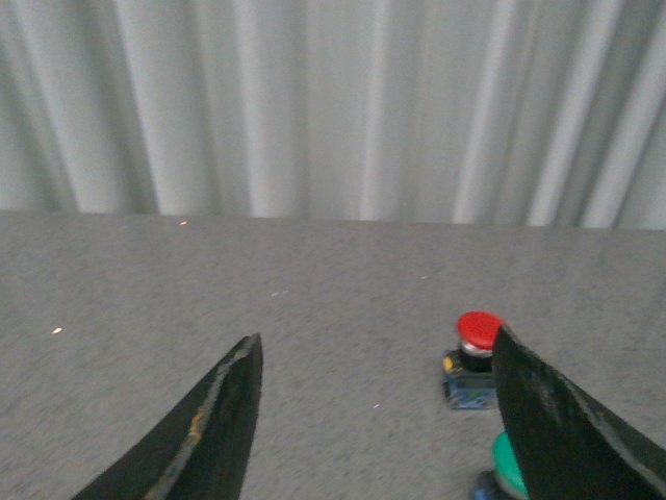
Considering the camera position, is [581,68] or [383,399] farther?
[581,68]

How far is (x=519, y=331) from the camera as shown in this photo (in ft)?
1.33

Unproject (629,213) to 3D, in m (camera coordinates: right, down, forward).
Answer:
(0.432, -0.063, 0.599)

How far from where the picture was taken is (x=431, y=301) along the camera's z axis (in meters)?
0.45

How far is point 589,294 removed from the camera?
1.522 ft

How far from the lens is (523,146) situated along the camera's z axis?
1.867 feet

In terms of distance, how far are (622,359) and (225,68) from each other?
54.5cm

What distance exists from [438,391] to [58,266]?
1.491ft

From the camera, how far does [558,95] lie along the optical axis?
52.6cm

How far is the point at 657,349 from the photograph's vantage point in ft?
1.27

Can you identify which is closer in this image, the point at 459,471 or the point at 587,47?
the point at 459,471

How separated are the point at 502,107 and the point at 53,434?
1.889 feet

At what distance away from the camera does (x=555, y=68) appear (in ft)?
1.69

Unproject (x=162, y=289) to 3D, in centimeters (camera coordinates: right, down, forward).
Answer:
(-18.7, 3.6, 45.8)

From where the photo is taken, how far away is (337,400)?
329mm

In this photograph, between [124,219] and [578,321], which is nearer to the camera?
[578,321]

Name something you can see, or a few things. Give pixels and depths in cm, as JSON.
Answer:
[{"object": "red button", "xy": [474, 359], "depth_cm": 29.5}, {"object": "green cap", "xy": [506, 463], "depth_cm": 20.5}]

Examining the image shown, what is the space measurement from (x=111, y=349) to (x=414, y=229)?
407 mm
